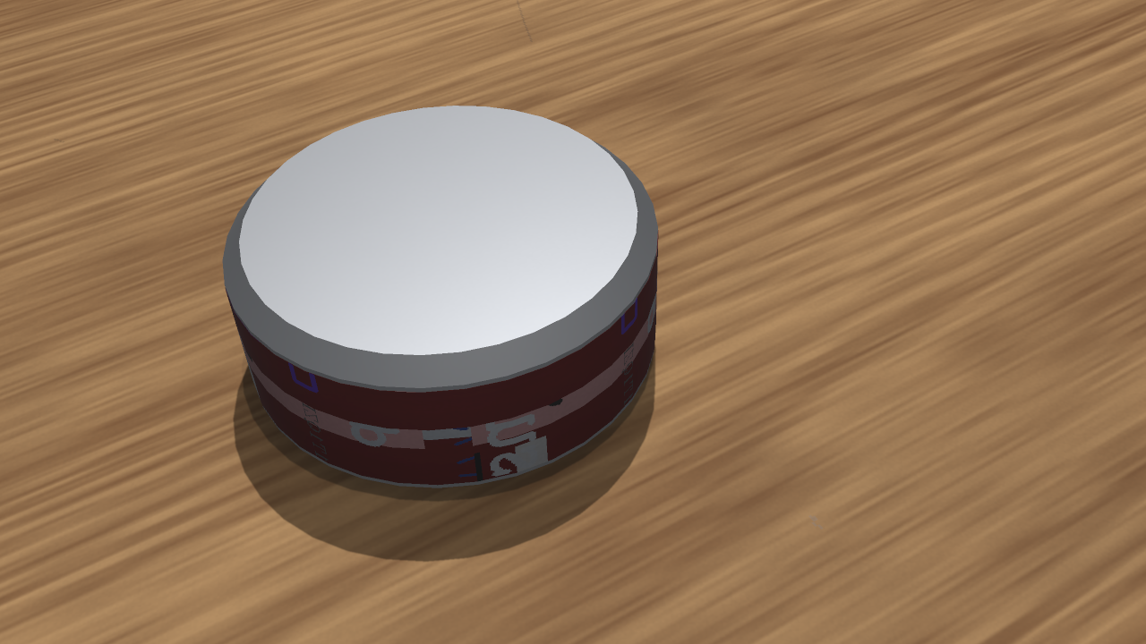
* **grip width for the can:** 8 cm
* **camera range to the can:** 22 cm
